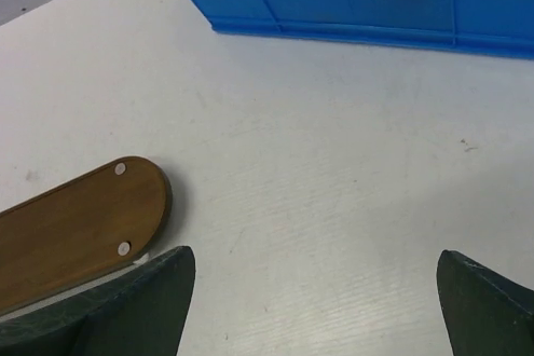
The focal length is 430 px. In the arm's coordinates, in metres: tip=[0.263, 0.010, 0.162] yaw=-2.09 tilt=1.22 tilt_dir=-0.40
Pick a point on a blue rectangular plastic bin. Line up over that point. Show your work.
Blue rectangular plastic bin: pixel (491, 5)
Spot straight below the gripper: (393, 305)
Gap right in the picture ≈ 0.087 m
Gap up in the picture ≈ 0.194 m
Picture right, in the arm's axes = (cos(yaw), sin(yaw)) = (cos(-2.09), sin(-2.09)) = (-0.496, -0.868)
Picture up, in the arm's axes = (-sin(yaw), cos(yaw)) = (0.868, -0.496)
Move = gap right · picture right + gap up · picture up = 0.087 · (-0.496, -0.868) + 0.194 · (0.868, -0.496) = (0.125, -0.172) m
Target = tip + move = (0.263, 0.010) + (0.125, -0.172) = (0.388, -0.162) m
Length of the move = √(0.125² + (-0.172)²) = 0.213 m
Lined up already (within 0.02 m)? 0.213 ≥ 0.02, so no
